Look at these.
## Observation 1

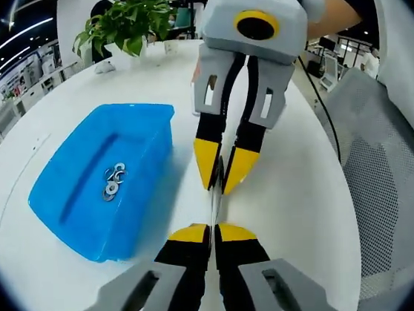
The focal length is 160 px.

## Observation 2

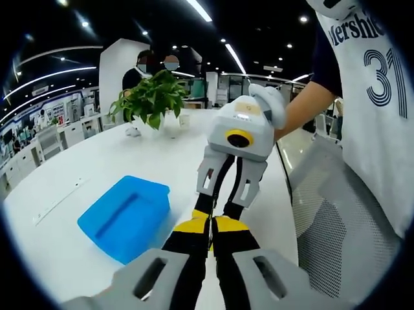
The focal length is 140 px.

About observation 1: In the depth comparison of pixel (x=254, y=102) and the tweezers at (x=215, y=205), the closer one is pixel (x=254, y=102).
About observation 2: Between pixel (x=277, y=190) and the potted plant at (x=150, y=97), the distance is 56.2 centimeters.
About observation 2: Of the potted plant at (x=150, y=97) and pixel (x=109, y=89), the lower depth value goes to the potted plant at (x=150, y=97).
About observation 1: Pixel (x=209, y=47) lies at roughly 10.8 centimeters from the camera.
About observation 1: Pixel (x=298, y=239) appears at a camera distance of 11.7 centimeters.
